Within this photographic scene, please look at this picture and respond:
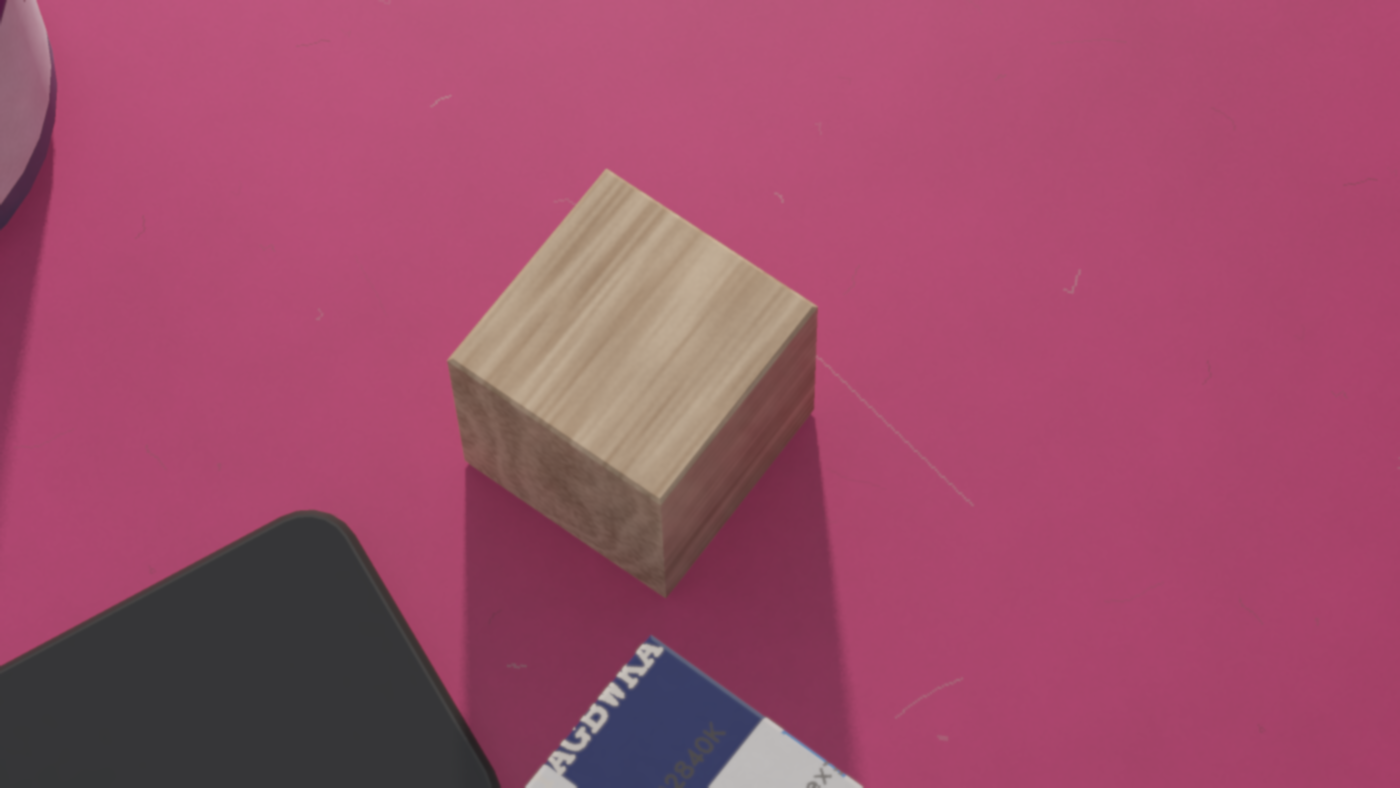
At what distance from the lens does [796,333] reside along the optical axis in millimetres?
639

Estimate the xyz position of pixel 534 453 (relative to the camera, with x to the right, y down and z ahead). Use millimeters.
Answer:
(-28, 10, 648)

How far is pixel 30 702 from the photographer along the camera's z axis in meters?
0.652

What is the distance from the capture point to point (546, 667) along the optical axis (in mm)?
662

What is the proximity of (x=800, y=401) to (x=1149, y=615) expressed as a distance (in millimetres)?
70

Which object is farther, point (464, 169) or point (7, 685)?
point (464, 169)

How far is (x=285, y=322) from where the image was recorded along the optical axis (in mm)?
689

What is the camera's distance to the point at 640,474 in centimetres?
62.9

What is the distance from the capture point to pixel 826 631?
2.178ft

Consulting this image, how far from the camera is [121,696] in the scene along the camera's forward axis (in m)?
0.652

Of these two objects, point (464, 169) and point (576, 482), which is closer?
point (576, 482)

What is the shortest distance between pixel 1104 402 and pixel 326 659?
142 mm

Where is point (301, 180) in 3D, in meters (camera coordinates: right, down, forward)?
(-0.072, -0.038, 0.700)

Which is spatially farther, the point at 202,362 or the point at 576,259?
the point at 202,362

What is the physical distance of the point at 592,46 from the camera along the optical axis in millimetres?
710

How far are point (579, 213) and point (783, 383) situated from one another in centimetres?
4.4

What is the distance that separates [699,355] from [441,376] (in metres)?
0.065

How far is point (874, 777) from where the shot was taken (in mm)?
653

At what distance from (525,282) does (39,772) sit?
11.5 cm

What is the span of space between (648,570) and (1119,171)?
116 mm

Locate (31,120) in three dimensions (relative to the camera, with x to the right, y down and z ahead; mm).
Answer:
(-117, -48, 682)
